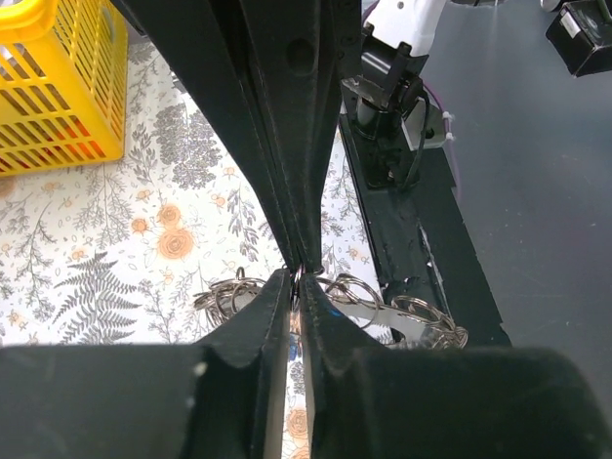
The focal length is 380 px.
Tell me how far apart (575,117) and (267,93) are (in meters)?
0.614

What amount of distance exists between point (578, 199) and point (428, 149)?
0.201 metres

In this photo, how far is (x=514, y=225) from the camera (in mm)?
483

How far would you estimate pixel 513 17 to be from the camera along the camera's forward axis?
0.647m

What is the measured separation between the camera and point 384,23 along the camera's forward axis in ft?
1.296

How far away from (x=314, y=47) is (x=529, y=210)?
0.484 meters

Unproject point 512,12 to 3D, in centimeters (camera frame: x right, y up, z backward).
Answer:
(35.1, 36.8, -65.3)

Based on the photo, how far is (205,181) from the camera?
20.03 inches

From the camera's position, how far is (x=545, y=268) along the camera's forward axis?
0.459 meters

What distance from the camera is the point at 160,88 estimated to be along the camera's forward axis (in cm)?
57.9

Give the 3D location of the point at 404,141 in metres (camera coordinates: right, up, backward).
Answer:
(0.135, 0.121, -0.528)

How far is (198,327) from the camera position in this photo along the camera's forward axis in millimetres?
426

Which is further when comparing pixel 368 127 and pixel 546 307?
pixel 368 127

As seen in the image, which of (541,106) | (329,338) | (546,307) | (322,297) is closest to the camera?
(329,338)

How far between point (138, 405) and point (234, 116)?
0.096 m

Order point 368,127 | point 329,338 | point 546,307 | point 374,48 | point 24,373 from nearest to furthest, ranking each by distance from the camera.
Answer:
1. point 24,373
2. point 329,338
3. point 374,48
4. point 546,307
5. point 368,127

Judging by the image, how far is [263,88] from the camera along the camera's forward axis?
10.8 centimetres

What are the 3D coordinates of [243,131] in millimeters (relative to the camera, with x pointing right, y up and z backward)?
(-19, 30, -115)

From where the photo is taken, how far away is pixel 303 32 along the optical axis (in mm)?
97

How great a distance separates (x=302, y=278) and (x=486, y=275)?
38.1cm

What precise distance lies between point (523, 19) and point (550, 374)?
31.19 inches

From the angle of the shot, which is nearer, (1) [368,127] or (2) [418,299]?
(2) [418,299]

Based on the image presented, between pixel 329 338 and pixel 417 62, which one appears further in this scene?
pixel 417 62
